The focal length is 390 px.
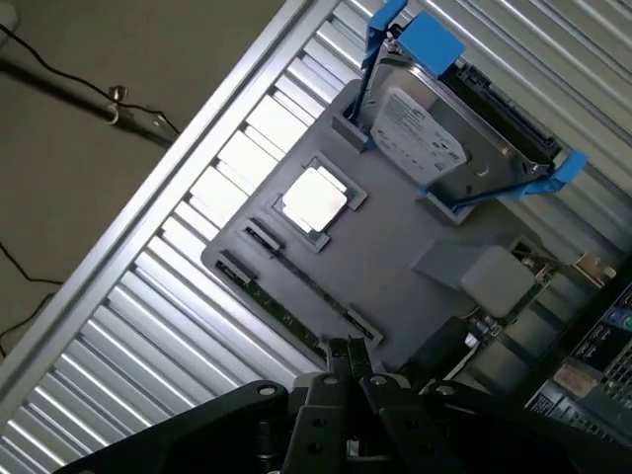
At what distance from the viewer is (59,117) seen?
114.5 cm

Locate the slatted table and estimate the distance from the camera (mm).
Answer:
(149, 326), 346 mm

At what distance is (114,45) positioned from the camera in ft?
3.635

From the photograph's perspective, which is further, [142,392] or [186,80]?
[186,80]

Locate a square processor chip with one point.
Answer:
(313, 202)

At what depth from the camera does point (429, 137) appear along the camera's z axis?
0.764ft

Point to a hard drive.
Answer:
(434, 128)

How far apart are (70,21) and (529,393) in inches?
55.64

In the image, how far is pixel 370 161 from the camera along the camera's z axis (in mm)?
330

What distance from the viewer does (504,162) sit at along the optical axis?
0.192 metres

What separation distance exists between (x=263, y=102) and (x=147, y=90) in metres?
0.933

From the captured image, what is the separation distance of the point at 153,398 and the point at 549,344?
1.152ft

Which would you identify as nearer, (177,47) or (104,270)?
(104,270)

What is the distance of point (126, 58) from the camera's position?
1.107 metres

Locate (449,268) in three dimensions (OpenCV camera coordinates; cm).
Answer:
(8.3, 1.6, 23.9)

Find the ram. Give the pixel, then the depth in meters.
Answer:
(290, 314), 0.333 meters

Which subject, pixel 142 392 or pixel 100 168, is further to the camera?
pixel 100 168

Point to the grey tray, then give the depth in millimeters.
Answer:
[396,252], 331 millimeters

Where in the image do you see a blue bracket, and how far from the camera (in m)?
(410,39), 0.174 m

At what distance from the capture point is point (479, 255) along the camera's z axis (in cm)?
20.1

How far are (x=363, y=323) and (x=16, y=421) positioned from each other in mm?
333

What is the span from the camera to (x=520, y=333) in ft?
1.095

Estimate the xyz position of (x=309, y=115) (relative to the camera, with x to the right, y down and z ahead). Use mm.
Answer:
(-5, -110, 337)
